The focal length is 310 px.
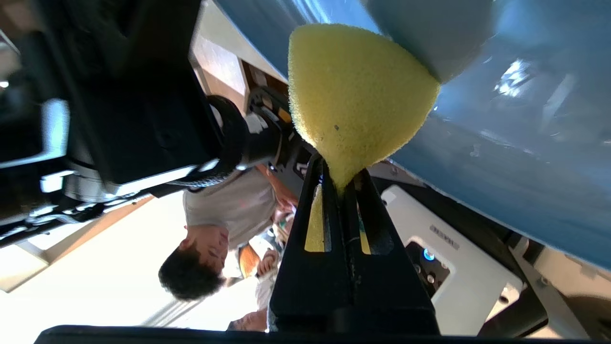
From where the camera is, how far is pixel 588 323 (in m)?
0.330

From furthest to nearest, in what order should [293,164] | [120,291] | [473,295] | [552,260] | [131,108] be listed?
[120,291] → [552,260] → [293,164] → [473,295] → [131,108]

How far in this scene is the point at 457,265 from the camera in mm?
349

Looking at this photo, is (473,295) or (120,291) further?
(120,291)

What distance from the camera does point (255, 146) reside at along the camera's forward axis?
19.98 inches

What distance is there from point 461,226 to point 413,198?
0.068 metres

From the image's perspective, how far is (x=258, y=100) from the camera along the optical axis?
55.9 centimetres

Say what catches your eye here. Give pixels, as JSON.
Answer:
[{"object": "sponge", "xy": [353, 95]}, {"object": "plate", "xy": [525, 157]}]

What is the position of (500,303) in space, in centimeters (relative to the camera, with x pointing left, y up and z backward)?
(-23.4, -15.6, -36.6)

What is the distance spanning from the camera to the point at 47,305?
8.978 feet

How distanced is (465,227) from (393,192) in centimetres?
10.1

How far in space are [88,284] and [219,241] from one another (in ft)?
8.380

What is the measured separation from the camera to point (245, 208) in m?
1.275

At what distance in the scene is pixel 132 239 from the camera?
327.1 cm

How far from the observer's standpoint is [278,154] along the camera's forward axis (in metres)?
0.538

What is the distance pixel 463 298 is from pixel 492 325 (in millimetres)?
131

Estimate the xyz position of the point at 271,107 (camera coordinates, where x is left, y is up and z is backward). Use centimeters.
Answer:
(6.2, 11.6, -54.1)

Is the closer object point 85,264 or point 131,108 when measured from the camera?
point 131,108
